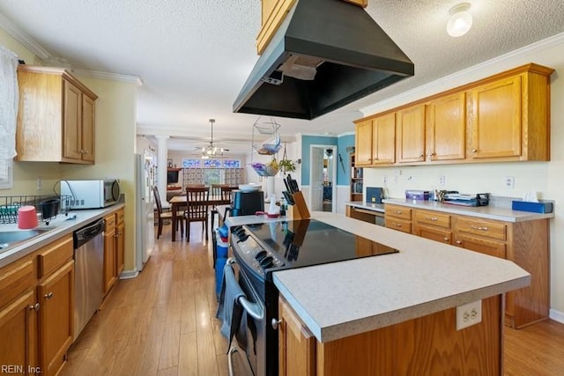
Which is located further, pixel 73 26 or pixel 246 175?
pixel 246 175

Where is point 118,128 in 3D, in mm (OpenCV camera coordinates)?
(-1863, -683, 2938)

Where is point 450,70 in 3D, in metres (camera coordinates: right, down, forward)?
(1.82, -1.26, 2.77)

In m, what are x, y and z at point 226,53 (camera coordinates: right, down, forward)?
(-0.52, -1.26, 2.41)

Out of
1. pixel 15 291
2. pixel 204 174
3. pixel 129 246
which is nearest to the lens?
pixel 15 291

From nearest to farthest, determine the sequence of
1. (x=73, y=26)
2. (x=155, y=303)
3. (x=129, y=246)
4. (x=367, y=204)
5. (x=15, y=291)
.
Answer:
(x=15, y=291), (x=73, y=26), (x=155, y=303), (x=129, y=246), (x=367, y=204)

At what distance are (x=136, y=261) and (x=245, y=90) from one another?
8.68 ft

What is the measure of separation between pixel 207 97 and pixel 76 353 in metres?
3.11

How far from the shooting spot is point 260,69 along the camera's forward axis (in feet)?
3.90

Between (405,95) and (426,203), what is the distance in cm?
159

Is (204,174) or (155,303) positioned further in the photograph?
(204,174)

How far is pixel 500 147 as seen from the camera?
228cm

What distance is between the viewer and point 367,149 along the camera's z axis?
3.86 meters

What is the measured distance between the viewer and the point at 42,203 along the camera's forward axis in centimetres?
167

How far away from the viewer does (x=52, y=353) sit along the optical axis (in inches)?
56.0

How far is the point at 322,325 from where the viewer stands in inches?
23.0

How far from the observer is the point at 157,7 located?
176 centimetres

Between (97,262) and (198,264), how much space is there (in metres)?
1.46

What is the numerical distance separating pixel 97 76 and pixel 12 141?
1270 millimetres

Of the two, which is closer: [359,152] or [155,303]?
[155,303]

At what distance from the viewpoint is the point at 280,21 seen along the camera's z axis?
111cm

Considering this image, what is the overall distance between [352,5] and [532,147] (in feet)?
6.65

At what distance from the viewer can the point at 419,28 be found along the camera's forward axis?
1.98 m
